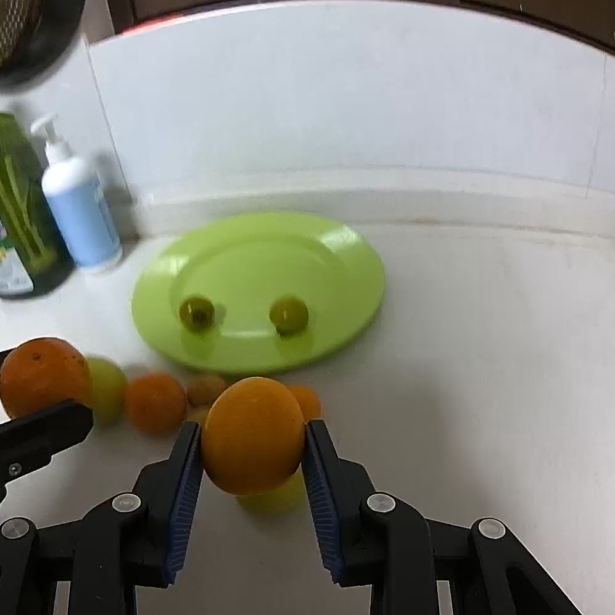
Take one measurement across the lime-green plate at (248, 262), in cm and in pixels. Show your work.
Actual size ≈ 21.6 cm
Edges: (132, 300), (384, 286)
Size in the image = √((384 - 132)² + (300 - 286)²) = 252 px
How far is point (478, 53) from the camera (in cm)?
25.5
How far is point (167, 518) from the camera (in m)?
0.072
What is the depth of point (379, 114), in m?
0.328
